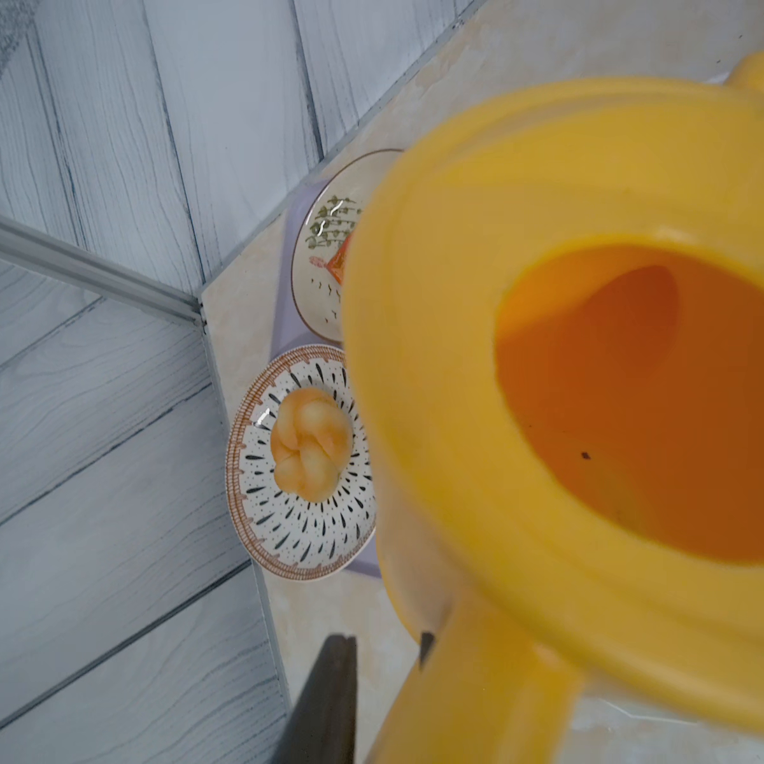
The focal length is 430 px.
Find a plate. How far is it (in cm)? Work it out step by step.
Position in the image: (304, 539)
Edges: (280, 355), (313, 578)
Span in pixels = √((313 − 280)² + (578 − 355)²) = 225 px
Real span ≈ 20.1 cm
Depth = focal length × real span ÷ span in pixels = 430 × 20.1 ÷ 225 = 38.4 cm
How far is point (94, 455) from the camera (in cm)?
42.5
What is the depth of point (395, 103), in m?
0.45
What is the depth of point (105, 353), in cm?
48.7
